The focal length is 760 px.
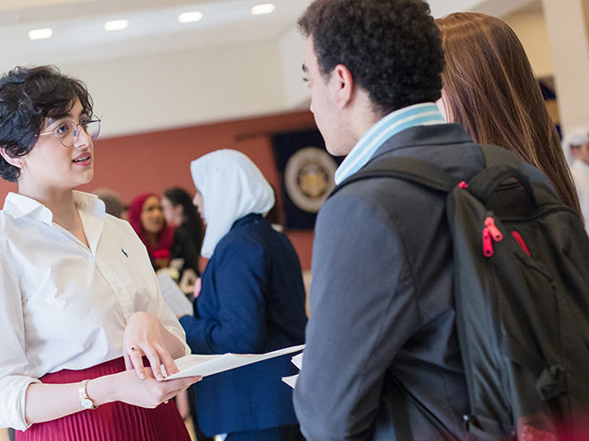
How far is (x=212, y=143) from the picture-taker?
1032cm

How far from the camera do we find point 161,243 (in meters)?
5.82

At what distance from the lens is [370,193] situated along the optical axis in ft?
3.66

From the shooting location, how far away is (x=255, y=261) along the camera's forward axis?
271 cm

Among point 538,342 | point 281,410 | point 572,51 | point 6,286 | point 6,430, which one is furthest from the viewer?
point 572,51

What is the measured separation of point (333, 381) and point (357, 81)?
0.48 meters

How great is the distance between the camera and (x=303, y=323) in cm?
287

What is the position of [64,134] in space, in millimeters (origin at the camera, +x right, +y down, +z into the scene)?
(-550, -206, 1834)

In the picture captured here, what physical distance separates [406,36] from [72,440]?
3.84ft

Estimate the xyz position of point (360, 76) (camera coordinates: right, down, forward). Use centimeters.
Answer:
(11, -23, 123)

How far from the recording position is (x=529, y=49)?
30.5 ft

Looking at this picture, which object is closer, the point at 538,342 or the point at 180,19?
the point at 538,342

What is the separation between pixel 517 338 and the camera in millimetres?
1064

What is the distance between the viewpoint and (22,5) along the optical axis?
4.74 metres

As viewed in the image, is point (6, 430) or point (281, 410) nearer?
point (281, 410)

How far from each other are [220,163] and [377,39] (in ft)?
6.74

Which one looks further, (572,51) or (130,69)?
(130,69)

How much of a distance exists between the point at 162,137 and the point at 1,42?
303cm

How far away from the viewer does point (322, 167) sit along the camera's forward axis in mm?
10716

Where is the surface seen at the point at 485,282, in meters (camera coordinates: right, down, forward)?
(0.27, 0.09, 1.08)

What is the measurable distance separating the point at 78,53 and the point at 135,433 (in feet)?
24.6

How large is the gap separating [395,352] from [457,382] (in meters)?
0.12

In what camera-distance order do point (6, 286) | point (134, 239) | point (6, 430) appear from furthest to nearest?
point (6, 430) > point (134, 239) > point (6, 286)
